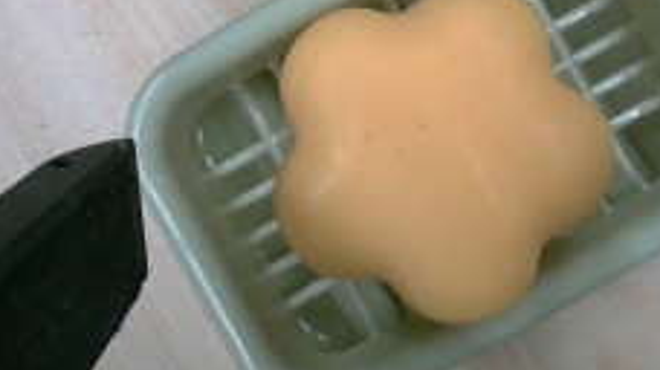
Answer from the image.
Is the width of the orange flower-shaped soap above 80 millimetres? (yes/no)
=> No.
Find the distance between the green soap dish at (201, 85) and the orange flower-shaped soap at (444, 151). Answer in mm. Write numbers in words.
=> Fifty-six millimetres.
